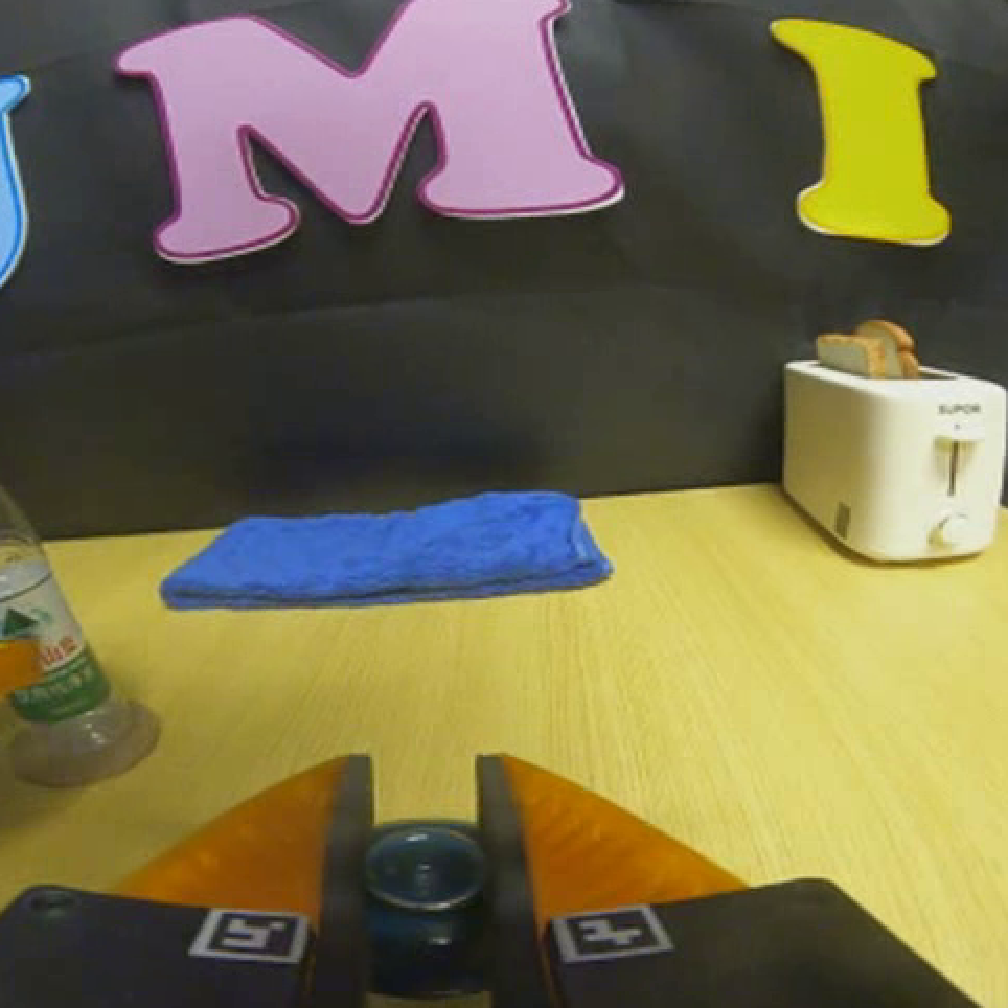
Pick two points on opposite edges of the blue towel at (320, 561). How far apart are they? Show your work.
Physical size ≈ 33.9 cm
Edges: (168, 577), (589, 535)
Apparent size = √((589 - 168)² + (577 - 535)²) = 423 px
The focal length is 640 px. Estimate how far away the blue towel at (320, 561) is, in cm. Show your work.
Distance = focal length × physical size / apparent size = 640 × 33.9 / 423 = 51.3 cm
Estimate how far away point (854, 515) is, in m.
0.382
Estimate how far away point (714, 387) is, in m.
0.497
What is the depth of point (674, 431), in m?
0.530
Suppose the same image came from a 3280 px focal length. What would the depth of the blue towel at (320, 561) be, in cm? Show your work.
Distance = focal length × physical size / apparent size = 3280 × 33.9 / 423 = 262.9 cm
